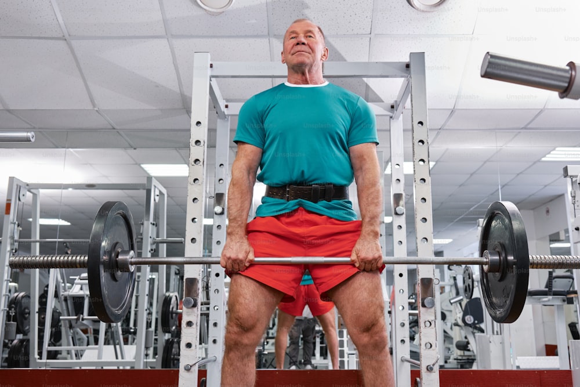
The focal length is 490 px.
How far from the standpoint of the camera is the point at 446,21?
320cm

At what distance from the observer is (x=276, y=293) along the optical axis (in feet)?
5.23

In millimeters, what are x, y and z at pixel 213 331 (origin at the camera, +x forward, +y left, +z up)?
(2314, 361, -653)

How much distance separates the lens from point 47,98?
13.6 ft

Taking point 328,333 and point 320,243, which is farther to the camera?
point 328,333

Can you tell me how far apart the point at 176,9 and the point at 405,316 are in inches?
92.0

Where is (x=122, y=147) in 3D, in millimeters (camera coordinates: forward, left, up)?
(5418, 1861, 514)

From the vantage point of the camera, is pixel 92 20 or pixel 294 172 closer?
pixel 294 172

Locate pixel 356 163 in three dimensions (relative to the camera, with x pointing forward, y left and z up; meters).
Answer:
(1.74, -0.24, 0.11)

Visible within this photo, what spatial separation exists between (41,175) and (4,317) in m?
2.01

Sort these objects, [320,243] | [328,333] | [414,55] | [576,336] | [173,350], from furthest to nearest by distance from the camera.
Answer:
[576,336] → [173,350] → [328,333] → [414,55] → [320,243]

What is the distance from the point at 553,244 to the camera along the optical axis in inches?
239

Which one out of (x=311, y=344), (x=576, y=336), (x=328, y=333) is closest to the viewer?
(x=328, y=333)

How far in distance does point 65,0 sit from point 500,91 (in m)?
3.33

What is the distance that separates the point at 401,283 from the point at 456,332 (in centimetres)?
762

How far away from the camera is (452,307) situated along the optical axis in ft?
24.7

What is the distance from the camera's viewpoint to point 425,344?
5.89 feet

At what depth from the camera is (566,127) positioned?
189 inches

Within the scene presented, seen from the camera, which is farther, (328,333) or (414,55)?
(328,333)

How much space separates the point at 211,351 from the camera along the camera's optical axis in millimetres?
2279

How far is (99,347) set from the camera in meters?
4.47

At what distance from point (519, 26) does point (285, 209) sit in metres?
2.50

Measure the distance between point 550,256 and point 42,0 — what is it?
10.4 feet
